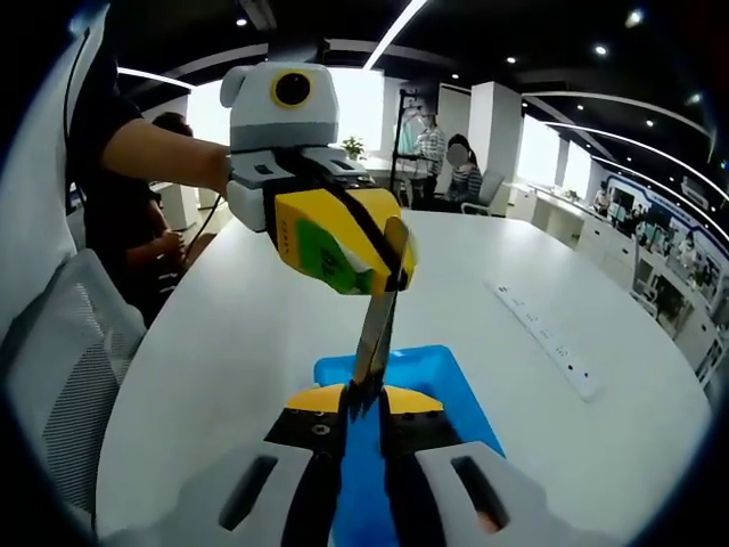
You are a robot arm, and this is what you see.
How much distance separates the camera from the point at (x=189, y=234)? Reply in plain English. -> The estimated depth of the point at (x=189, y=234) from the camera is 249 cm.
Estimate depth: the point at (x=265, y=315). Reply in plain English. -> The estimated depth of the point at (x=265, y=315) from the camera is 30 cm.
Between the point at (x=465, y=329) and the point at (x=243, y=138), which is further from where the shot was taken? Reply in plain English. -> In this photo, of the point at (x=243, y=138) and the point at (x=465, y=329), the more distant one is the point at (x=465, y=329).
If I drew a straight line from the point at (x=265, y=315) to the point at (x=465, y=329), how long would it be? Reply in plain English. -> distance from the point at (x=265, y=315) to the point at (x=465, y=329) is roughly 27 cm
